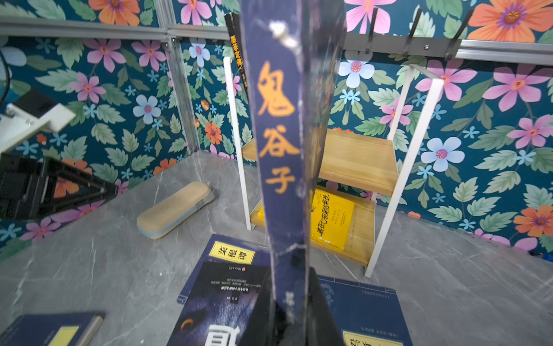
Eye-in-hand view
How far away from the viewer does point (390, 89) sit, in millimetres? About 480 mm
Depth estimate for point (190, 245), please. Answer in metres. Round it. About 0.44 m
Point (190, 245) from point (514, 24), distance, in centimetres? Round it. About 76 cm
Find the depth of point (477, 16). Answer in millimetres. About 368 mm
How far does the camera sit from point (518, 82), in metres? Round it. About 0.38 m
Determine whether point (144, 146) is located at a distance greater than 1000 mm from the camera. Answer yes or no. No
